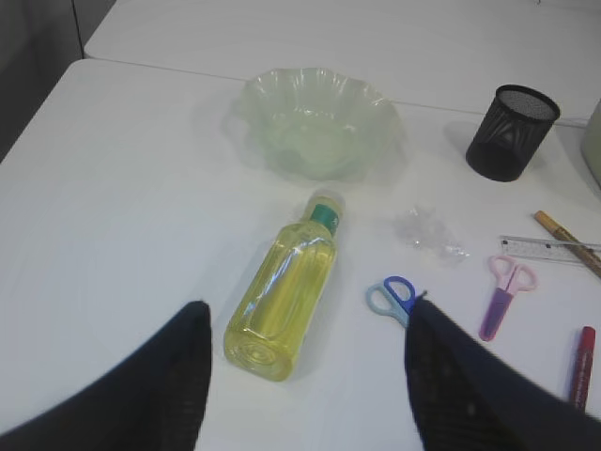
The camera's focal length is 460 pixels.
**Question:** If the robot shifts sideways to the camera's right, does it go away from or toward the pink scissors at (510, 279)?
**Answer:** Toward.

**Question:** Right or left: which direction should I push the pink scissors at (510, 279) to widen its gap from the photo's centre line?
**Answer:** Right.

